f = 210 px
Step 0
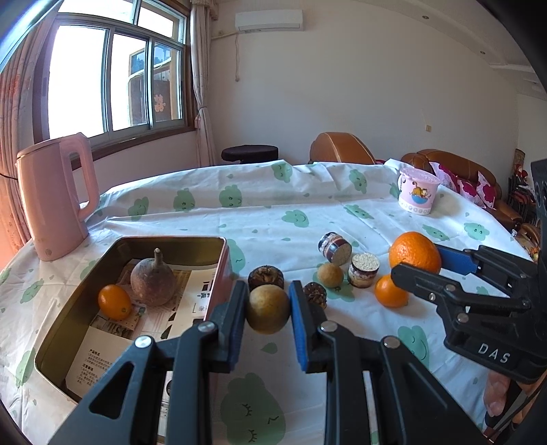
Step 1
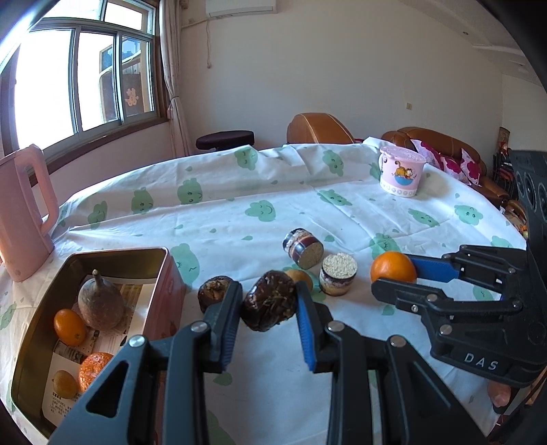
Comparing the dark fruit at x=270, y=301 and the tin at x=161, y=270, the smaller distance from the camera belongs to the dark fruit.
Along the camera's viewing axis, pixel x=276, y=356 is 5.4 inches out.
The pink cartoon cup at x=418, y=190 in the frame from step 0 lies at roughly 13.8 inches from the camera.
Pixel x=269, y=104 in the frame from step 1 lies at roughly 80.6 inches from the camera.
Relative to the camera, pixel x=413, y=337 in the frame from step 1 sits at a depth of 5.2 inches.
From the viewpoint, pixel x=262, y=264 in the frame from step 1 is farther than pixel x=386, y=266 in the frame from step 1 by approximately 3.5 inches.
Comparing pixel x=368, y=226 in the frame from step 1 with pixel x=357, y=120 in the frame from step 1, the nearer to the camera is pixel x=368, y=226 in the frame from step 1.
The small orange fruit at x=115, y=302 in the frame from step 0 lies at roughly 6.1 inches from the camera.
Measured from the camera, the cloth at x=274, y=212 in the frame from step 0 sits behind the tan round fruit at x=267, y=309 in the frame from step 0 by 10.7 inches.
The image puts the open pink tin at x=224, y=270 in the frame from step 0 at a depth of 7.5 inches.
